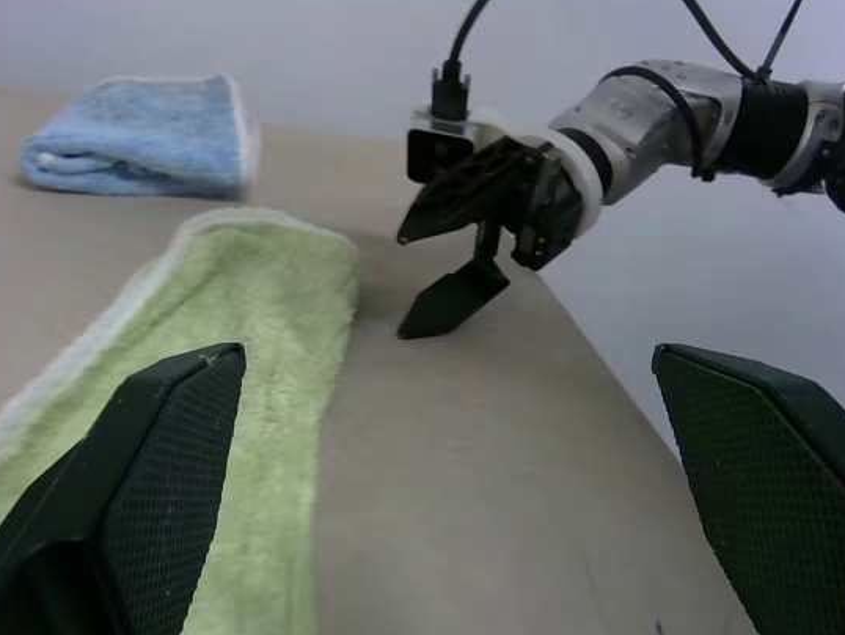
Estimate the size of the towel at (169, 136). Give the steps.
True size ≈ 13.9 cm
Edges: (32, 136), (258, 136)
Apparent size = 258 − 32 = 226 px
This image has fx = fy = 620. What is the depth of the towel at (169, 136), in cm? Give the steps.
Depth = focal length × true size / apparent size = 620 × 13.9 / 226 = 38.1 cm
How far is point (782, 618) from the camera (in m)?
0.070
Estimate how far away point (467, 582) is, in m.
0.176
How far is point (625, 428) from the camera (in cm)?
25.5
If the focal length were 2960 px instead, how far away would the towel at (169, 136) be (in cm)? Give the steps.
Depth = focal length × true size / apparent size = 2960 × 13.9 / 226 = 182.1 cm
